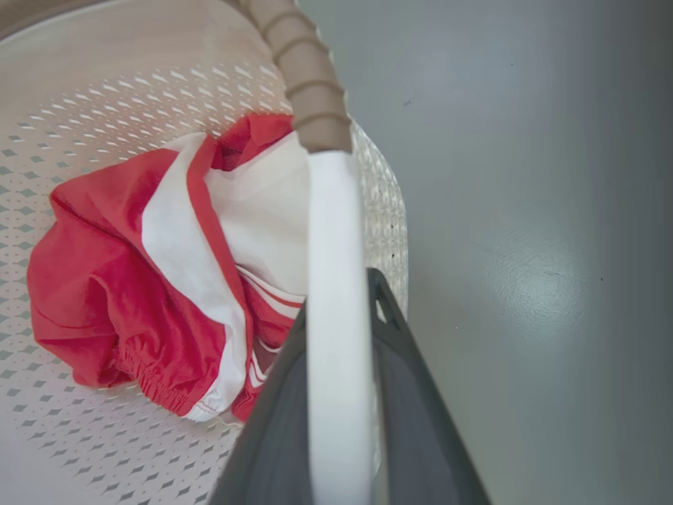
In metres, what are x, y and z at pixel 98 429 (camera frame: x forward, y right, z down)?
(0.191, -0.136, 0.102)

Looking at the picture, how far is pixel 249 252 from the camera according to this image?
0.169 m

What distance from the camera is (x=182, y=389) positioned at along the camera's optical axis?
185 mm

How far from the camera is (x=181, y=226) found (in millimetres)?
159

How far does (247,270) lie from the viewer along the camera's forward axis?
17.3cm

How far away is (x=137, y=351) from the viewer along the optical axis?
180mm

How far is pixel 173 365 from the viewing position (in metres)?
0.182

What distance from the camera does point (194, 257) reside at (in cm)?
16.2

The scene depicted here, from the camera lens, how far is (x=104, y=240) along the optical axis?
0.604 feet

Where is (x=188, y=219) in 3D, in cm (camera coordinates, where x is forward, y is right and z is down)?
(15.9, -6.9, -1.5)

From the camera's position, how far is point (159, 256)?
161 millimetres

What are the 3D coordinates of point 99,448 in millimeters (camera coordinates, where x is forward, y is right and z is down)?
(182, -130, 108)
